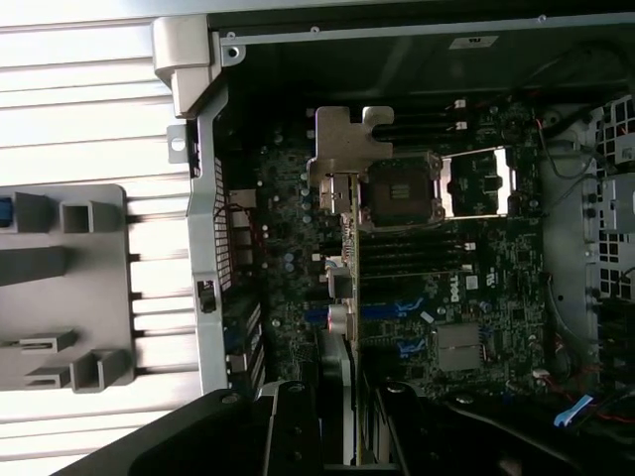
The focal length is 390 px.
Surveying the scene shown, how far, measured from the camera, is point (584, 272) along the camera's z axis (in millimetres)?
407

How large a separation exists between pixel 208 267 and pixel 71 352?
265 mm

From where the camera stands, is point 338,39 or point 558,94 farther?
point 558,94

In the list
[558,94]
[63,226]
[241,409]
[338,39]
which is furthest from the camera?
[558,94]

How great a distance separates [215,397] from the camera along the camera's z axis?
10.1 centimetres

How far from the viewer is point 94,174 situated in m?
0.395

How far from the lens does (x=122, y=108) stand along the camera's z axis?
392 mm

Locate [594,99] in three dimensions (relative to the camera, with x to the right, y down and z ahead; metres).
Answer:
(0.283, -0.146, 0.392)

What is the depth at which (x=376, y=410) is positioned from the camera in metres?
0.105

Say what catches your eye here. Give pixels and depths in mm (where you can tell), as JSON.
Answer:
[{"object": "open computer case", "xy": [203, 248], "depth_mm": 234}, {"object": "grey holder", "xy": [60, 297], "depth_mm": 395}, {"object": "motherboard", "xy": [477, 297], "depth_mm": 390}, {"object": "processor socket", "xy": [403, 193], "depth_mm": 382}, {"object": "slatted table", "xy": [89, 119], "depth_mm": 393}, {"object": "graphics card", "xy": [341, 188]}]

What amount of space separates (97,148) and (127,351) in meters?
0.210

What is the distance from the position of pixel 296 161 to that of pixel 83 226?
0.212 m

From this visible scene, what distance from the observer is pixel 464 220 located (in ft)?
1.269

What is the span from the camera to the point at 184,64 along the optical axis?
0.756 ft

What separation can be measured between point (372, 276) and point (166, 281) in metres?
0.210

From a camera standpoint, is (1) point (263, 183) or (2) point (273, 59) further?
(1) point (263, 183)

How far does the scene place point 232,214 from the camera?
355 millimetres

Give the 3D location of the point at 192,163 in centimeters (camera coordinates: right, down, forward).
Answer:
(-7.9, -5.1, 24.9)
